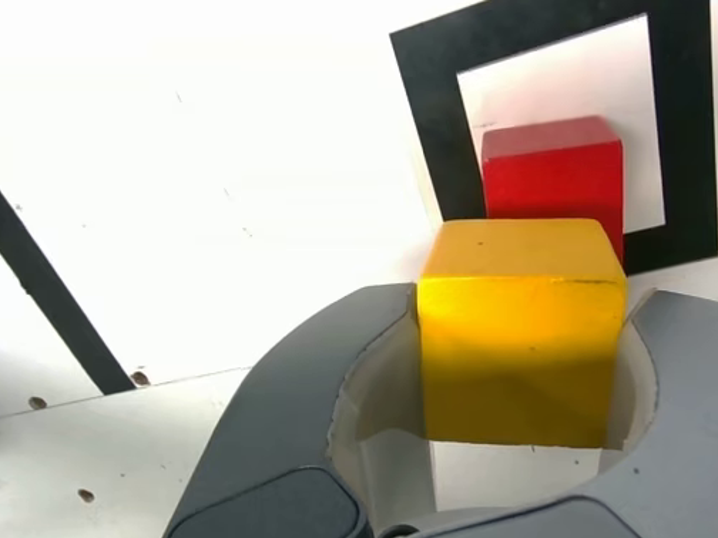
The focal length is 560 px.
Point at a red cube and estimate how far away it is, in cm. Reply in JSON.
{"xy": [554, 178], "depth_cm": 16.3}
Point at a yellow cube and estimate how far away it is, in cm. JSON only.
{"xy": [523, 329], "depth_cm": 10.4}
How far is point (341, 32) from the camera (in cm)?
18.3
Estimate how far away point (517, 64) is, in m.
0.18
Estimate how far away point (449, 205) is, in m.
0.21
